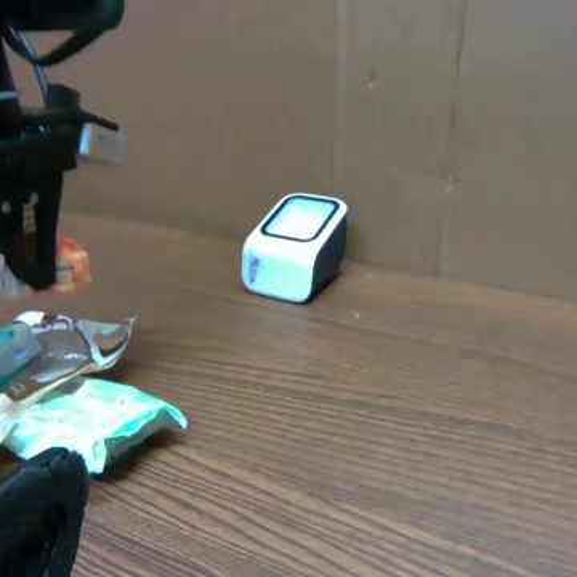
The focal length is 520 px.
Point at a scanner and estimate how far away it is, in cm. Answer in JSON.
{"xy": [294, 246], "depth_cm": 56.0}
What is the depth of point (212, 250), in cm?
71.1
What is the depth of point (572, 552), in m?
0.295
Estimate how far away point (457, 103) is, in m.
0.566
